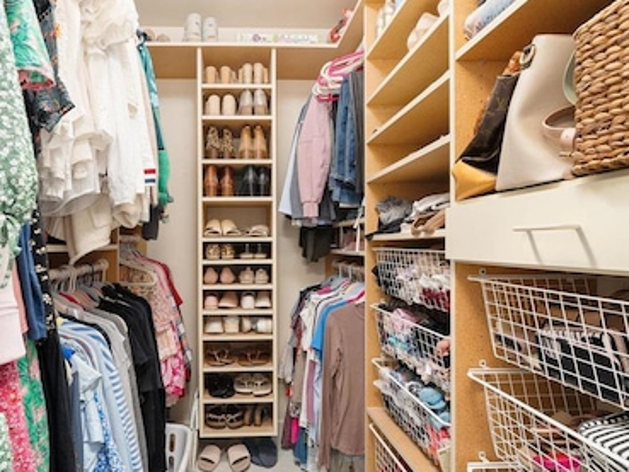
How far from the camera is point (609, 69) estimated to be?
0.63 m

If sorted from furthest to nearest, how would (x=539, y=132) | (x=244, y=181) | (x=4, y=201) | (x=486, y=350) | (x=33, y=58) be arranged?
(x=244, y=181), (x=486, y=350), (x=539, y=132), (x=33, y=58), (x=4, y=201)

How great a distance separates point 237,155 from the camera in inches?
90.4

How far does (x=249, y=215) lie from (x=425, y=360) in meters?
1.42

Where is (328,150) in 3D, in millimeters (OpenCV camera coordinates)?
(42, -405, 2133)

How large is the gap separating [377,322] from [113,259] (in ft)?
4.05

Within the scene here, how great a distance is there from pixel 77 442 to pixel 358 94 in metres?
1.68

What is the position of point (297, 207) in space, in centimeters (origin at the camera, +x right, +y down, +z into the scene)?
(-11, -14, 216)

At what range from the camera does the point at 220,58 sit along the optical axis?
7.50ft

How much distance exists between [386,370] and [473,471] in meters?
0.59

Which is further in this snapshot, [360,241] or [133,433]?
[360,241]

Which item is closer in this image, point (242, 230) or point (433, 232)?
point (433, 232)

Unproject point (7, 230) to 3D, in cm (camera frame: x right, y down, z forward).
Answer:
(-45, -1, 56)

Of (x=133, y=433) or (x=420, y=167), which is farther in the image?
(x=420, y=167)

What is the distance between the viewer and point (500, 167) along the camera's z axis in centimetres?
85

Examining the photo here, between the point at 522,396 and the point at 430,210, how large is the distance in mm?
549

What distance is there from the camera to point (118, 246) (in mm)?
1886

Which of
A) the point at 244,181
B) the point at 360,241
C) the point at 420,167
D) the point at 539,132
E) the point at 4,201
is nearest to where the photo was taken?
the point at 4,201

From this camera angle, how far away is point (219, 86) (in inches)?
86.3

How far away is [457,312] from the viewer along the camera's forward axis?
1.07 metres

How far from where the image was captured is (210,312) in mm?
2136

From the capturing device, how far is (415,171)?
159 centimetres

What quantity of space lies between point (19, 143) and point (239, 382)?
194cm
